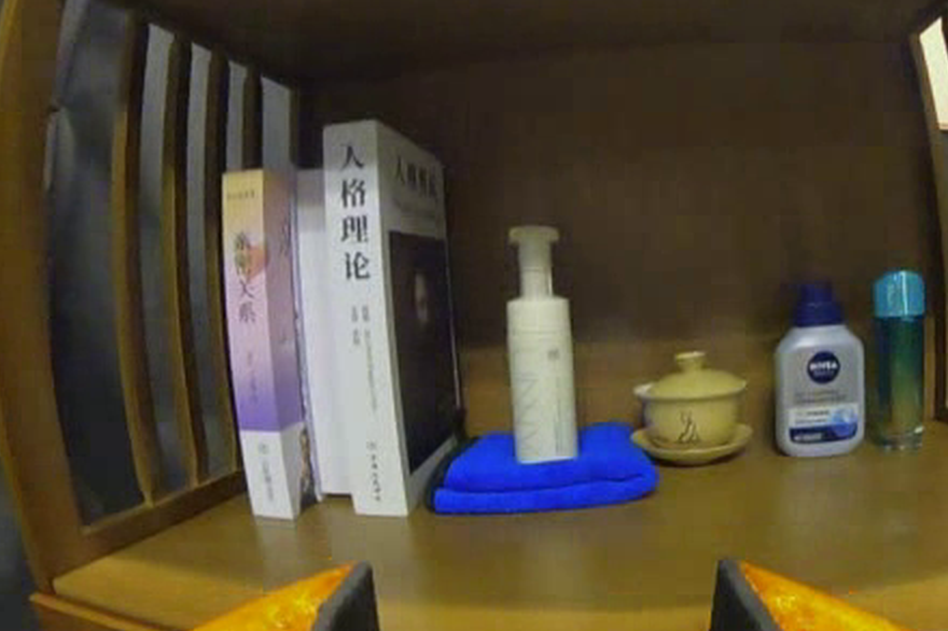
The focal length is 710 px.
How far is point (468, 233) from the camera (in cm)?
56.9
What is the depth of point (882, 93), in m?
0.527
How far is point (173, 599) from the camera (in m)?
0.265
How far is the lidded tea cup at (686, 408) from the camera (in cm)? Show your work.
Actual size ≈ 7.0 cm
Edge pixels: (639, 411), (742, 406)
Size in pixels = √((742 - 639)² + (411 - 406)²) = 103 px
Depth = focal length · actual size / size in pixels = 710 · 7.0 / 103 = 48.3 cm
